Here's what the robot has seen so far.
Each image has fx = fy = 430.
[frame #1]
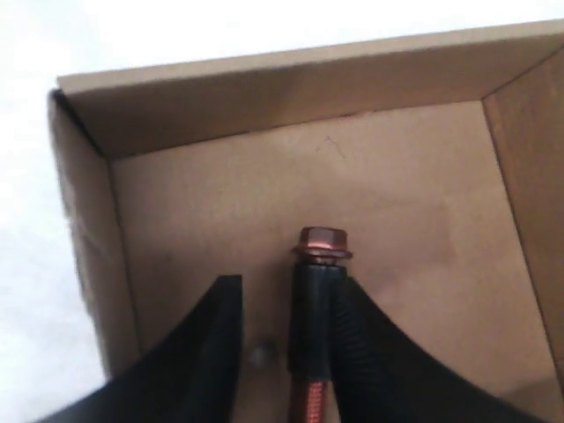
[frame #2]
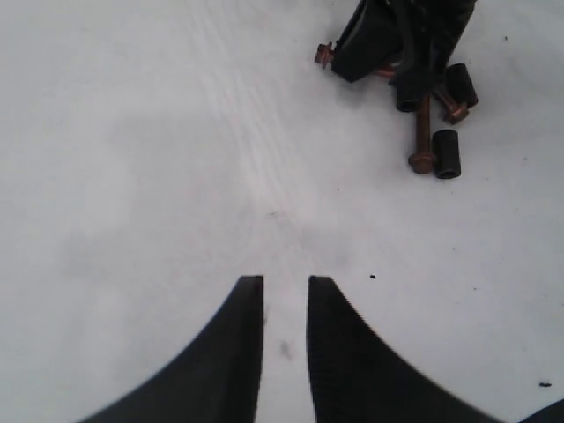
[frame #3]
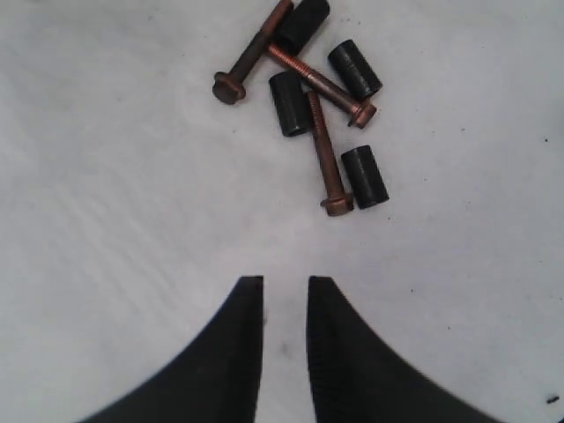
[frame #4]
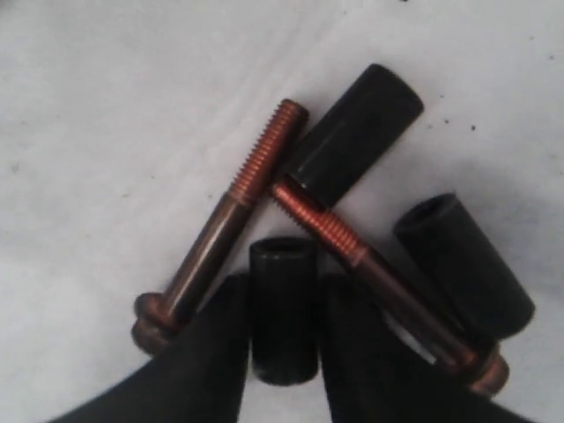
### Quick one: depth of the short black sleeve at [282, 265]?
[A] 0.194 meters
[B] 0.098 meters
B

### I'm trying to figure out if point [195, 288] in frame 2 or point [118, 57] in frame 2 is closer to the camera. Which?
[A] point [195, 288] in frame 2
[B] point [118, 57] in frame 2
A

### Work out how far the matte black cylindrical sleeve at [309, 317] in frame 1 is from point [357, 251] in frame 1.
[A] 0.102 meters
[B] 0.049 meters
B

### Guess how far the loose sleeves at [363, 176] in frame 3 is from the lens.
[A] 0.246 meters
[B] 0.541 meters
A

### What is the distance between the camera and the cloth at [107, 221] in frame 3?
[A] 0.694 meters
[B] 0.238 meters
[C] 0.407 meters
B

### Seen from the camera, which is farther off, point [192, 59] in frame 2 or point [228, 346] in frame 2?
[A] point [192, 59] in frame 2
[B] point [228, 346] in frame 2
A

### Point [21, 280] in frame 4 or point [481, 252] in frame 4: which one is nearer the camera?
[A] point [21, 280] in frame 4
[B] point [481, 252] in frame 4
B

